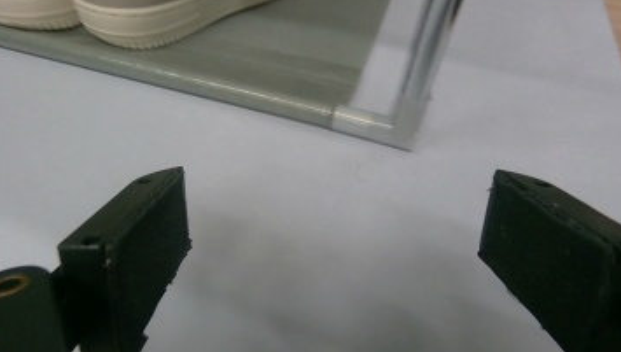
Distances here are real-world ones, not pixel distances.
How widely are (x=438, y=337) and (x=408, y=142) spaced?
78 mm

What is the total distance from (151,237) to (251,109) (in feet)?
0.368

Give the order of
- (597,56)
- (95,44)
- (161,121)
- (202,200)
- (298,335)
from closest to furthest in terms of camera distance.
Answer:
(298,335), (202,200), (161,121), (95,44), (597,56)

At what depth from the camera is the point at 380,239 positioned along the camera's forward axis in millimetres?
138

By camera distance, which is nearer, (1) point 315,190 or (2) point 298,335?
(2) point 298,335

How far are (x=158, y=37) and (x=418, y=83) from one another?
0.135 m

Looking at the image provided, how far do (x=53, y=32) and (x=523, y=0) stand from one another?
291mm

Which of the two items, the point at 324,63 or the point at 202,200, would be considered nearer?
the point at 202,200

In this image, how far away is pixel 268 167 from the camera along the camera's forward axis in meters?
0.157

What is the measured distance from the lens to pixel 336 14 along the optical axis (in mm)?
230

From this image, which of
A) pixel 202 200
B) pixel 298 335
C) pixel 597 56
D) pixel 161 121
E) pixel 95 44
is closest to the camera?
pixel 298 335

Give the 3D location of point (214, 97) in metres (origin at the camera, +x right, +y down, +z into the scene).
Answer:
(-0.046, -0.038, 0.179)

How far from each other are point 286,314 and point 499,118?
0.135m

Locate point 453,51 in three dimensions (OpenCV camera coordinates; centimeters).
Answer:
(8.0, -7.0, 21.5)

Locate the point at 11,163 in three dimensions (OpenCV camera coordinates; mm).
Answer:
(-123, -5, 151)

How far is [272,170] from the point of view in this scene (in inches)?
6.12

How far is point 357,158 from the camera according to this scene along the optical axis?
162mm

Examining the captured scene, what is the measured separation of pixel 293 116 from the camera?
17.2cm

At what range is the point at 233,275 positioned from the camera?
12.7 cm

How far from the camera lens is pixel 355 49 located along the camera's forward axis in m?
0.208

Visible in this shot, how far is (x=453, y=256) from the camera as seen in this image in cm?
13.6

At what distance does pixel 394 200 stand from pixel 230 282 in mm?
69
